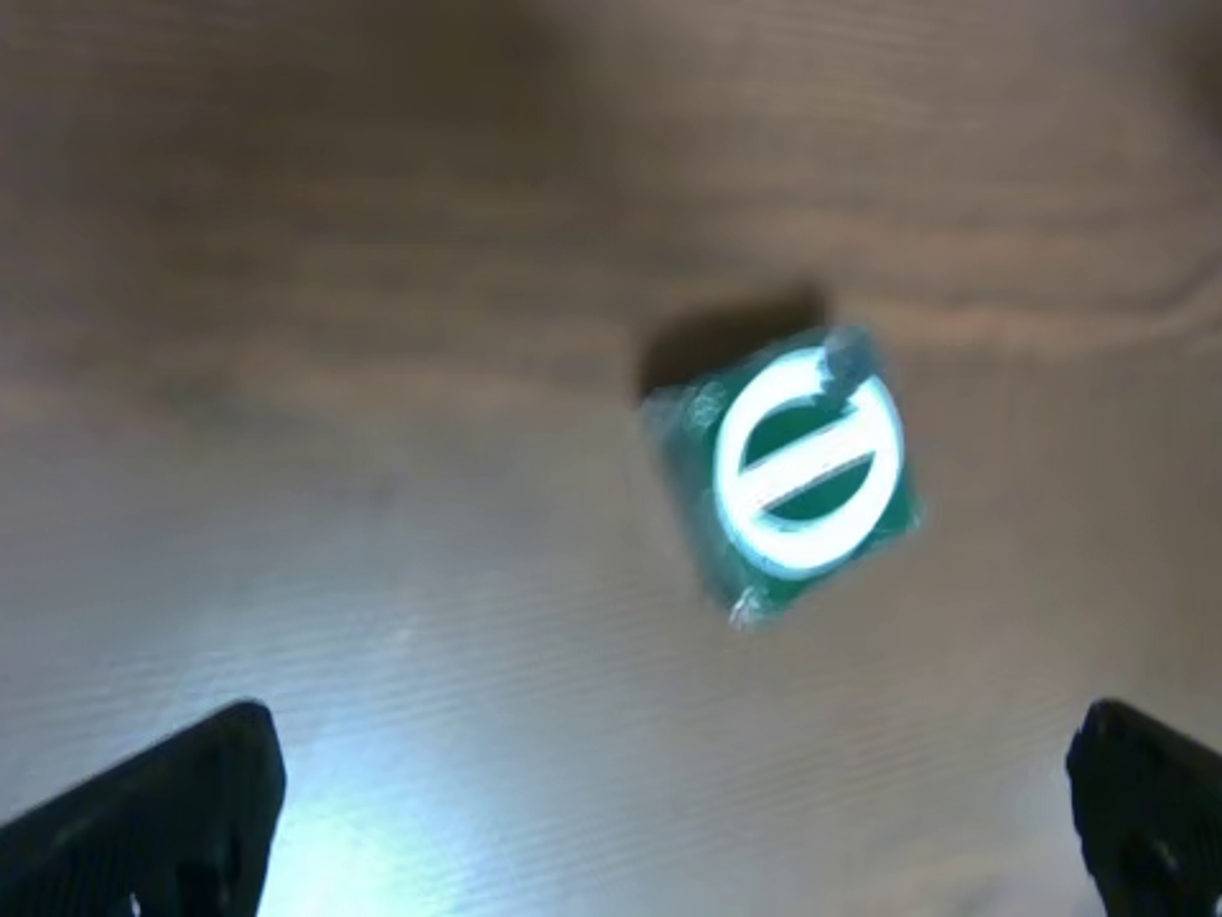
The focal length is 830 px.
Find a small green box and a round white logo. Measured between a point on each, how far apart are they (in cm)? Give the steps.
Small green box: pixel (777, 431), depth ≈ 21.8 cm
Round white logo: pixel (795, 548), depth ≈ 22.1 cm
Offset across the image ≈ 3.2 cm
Depth offset = 22.1 − 21.8 = 0.3 cm
Total distance = √(offset across the image² + depth offset²) = √(3.2² + 0.3²) = 3.2 cm
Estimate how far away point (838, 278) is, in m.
0.254
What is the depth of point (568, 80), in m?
0.217
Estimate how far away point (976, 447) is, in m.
0.279
